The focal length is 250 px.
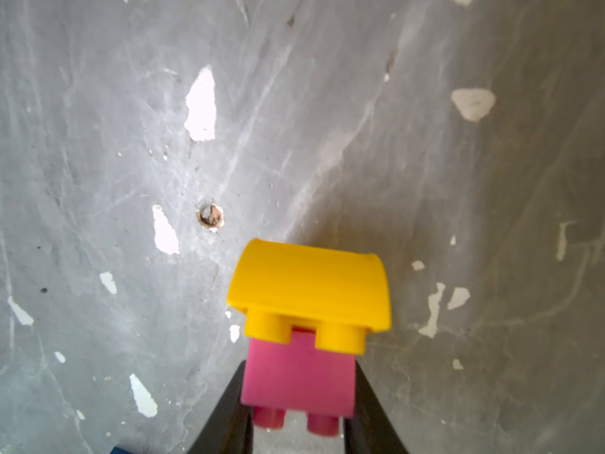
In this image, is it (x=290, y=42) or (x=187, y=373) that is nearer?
(x=290, y=42)

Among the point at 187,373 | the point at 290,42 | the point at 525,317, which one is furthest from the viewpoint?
the point at 187,373

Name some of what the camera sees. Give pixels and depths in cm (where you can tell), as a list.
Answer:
- yellow brick (309, 291)
- pink brick (298, 377): 7.1 cm

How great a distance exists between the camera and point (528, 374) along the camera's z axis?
0.111 metres

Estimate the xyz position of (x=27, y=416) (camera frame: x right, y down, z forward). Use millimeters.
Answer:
(-161, 103, 143)

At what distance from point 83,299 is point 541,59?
0.644ft

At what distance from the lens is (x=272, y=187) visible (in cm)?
9.6

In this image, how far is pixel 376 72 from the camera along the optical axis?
8.4 cm

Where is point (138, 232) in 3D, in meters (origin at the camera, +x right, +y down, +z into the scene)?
(-0.069, 0.002, 0.105)

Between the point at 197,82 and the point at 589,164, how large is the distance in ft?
0.438

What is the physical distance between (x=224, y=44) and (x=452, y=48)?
72 millimetres

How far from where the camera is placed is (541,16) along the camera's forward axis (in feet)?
0.253

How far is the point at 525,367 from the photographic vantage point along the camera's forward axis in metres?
0.110

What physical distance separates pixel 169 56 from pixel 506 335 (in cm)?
16.1

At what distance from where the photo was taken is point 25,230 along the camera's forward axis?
109 mm

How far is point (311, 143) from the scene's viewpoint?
0.299 ft

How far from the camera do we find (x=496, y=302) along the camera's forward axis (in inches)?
4.05

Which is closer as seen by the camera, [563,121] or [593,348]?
[563,121]
